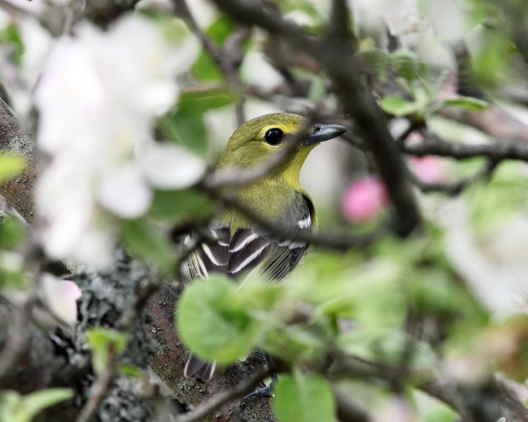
i need the depth for the spot at x=89, y=210
about 0.154 m
From where the camera sits, does the bird lie nearer than the spot at x=440, y=295?
nope
Using depth, how far is the bird near x=261, y=201 from the spot at x=219, y=288?
about 0.169 m
Please verify whether the lens is less than 0.35 m from the spot at x=264, y=323.
yep
